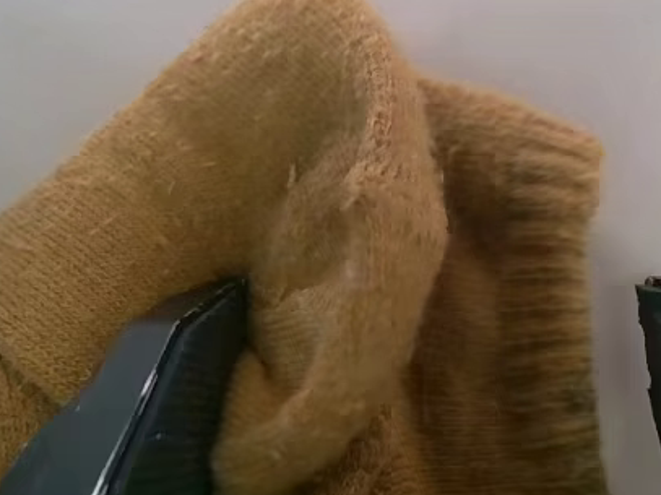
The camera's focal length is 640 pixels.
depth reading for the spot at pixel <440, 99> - 10 cm
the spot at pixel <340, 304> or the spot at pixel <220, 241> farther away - the spot at pixel <220, 241>
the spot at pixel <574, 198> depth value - 9 cm
